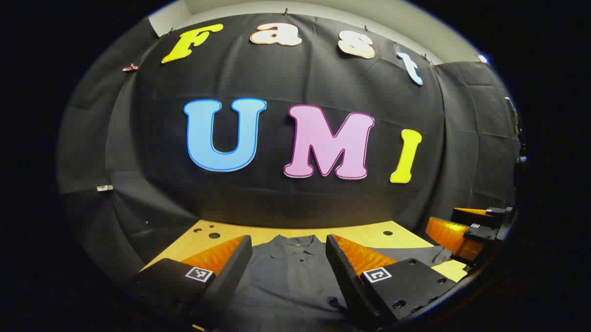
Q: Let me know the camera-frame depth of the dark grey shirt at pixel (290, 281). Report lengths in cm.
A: Approx. 33.6 centimetres
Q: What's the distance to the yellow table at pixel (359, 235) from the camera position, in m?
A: Approx. 0.630 metres
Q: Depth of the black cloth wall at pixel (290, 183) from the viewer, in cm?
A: Approx. 63.4 centimetres
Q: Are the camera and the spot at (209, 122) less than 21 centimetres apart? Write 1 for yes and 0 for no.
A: 0
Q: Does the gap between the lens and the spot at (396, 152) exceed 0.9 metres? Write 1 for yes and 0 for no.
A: 0
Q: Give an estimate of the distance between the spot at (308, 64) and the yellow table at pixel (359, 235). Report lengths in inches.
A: Approx. 34.7 inches
